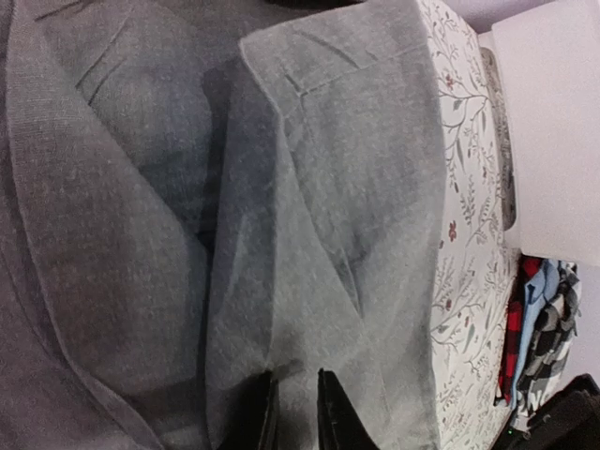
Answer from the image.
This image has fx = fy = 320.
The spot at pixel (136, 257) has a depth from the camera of 8 cm.
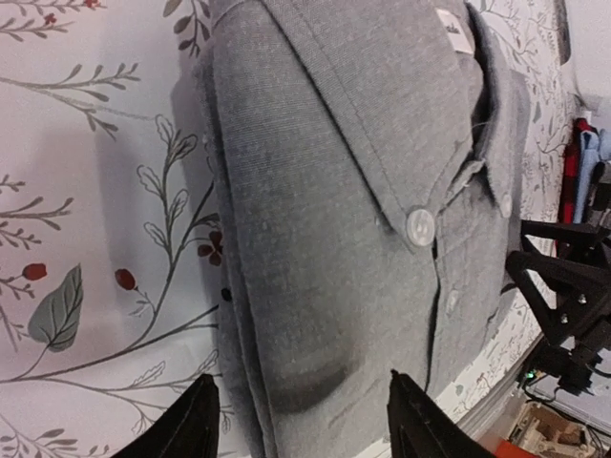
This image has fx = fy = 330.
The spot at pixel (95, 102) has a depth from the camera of 8 cm.
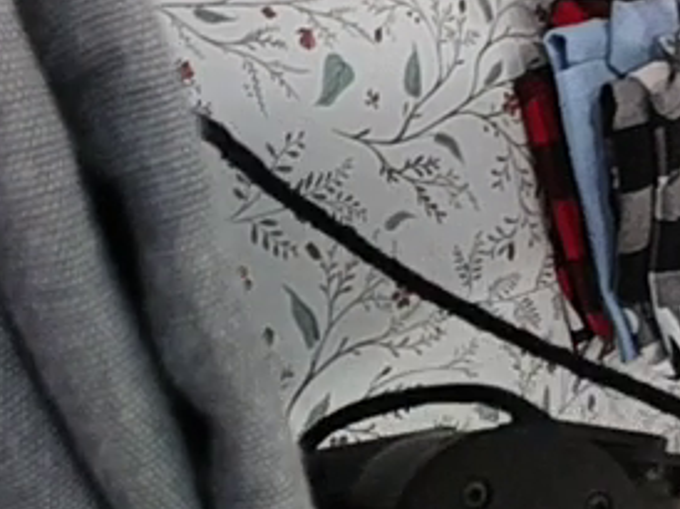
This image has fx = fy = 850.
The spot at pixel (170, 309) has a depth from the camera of 6 cm.
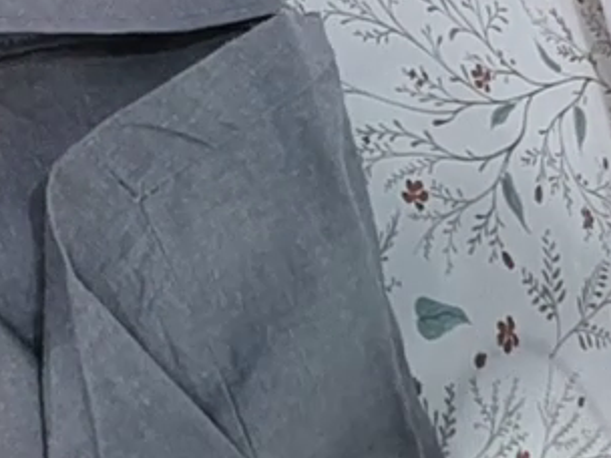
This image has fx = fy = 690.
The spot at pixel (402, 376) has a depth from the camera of 22 cm.
